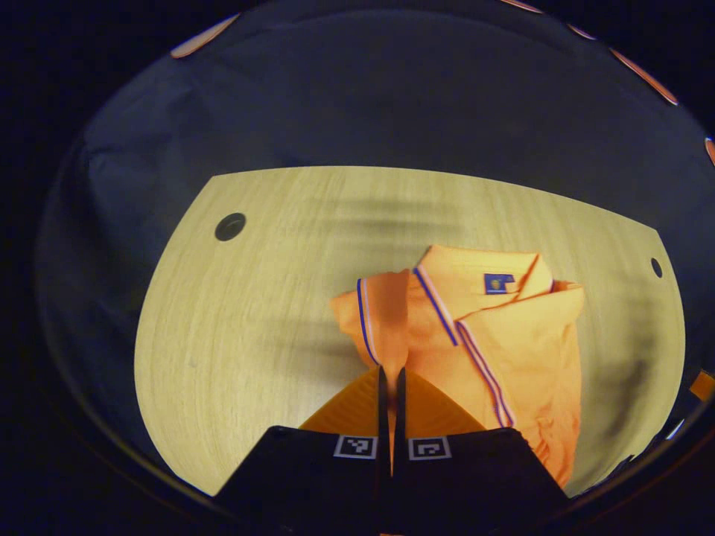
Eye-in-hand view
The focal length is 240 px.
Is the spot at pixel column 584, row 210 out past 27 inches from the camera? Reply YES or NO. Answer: NO
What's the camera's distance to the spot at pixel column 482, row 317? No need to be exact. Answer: Somewhere near 21 centimetres.
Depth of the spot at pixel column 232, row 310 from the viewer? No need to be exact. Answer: I'd estimate 25 centimetres.
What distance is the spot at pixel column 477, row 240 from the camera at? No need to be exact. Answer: Estimated at 28 centimetres.
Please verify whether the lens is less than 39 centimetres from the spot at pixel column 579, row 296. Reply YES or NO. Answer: YES
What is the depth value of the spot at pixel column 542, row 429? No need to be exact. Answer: The depth is 14 centimetres.
